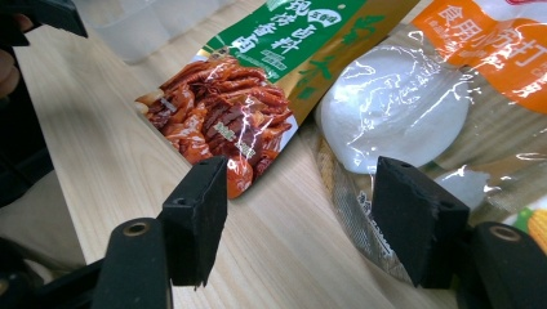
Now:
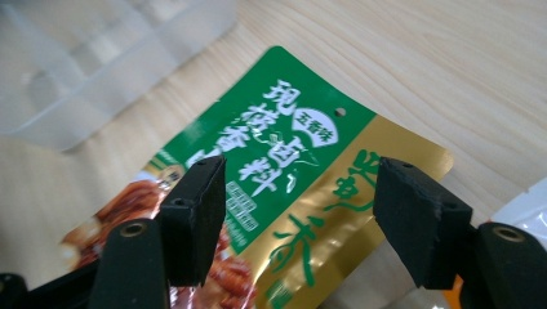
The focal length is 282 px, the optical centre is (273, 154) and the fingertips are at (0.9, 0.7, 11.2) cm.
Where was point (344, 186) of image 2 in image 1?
[348, 37]
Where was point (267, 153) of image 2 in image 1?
[291, 35]
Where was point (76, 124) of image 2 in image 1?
[142, 44]
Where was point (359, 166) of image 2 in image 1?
[358, 25]
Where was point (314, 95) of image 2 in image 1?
[321, 2]
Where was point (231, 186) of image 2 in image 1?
[265, 52]
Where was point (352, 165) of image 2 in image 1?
[353, 26]
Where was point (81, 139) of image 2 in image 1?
[145, 56]
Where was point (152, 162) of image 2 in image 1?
[205, 47]
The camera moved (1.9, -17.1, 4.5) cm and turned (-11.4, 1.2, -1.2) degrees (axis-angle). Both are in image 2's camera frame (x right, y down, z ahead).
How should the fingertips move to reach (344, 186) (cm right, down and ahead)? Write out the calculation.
Match in image 1: (348, 37)
Lens distortion: small
With the camera's turn undone = (348, 37) rotated by (11.4, -1.2, 1.2) degrees = (353, -33)
Parallax in y = -33 - 186 = -219 px
Pixels from centre = -33 - 154 = -187 px
Depth = (focal length × move down - pixels from centre × move ahead) / parallax = (282 × (-17.1) - (-187) × 4.5) / (-219) = (-4822.2 - (-841.5)) / (-219) = -3980.7 / (-219) = 18.2 cm
Right of the camera = (x - centre x) × depth / focal length = (344 - 273) × 18.2 / 282 = 4.6 cm
Down from the camera = (y - centre y) × depth / focal length = (186 - 154) × 18.2 / 282 = 2.1 cm
From the fingertips = (right, down, depth) - fingertips = (4.6, 2.1, 18.2) - (0.9, 0.7, 11.2) = (3.7, 1.4, 7.0) cm
Is that point where the fingertips would close? no
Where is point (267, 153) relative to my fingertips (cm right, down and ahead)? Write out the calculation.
Match in image 1: (291, 35)
Lens distortion: small
With the camera's turn undone = (291, 35) rotated by (11.4, -1.2, 1.2) degrees = (290, -38)
Parallax in y = -38 - 153 = -191 px
Pixels from centre = -38 - 154 = -192 px
Depth = (focal length × move down - pixels from centre × move ahead) / parallax = (282 × (-17.1) - (-192) × 4.5) / (-191) = (-4822.2 - (-864)) / (-191) = -3958.2 / (-191) = 20.7 cm
Right of the camera = (x - centre x) × depth / focal length = (267 - 273) × 20.7 / 282 = -0.4 cm
Down from the camera = (y - centre y) × depth / focal length = (153 - 154) × 20.7 / 282 = -0.1 cm
From the fingertips = (right, down, depth) - fingertips = (-0.4, -0.1, 20.7) - (0.9, 0.7, 11.2) = (-1.3, -0.8, 9.5) cm
Is that point where the fingertips would close? no
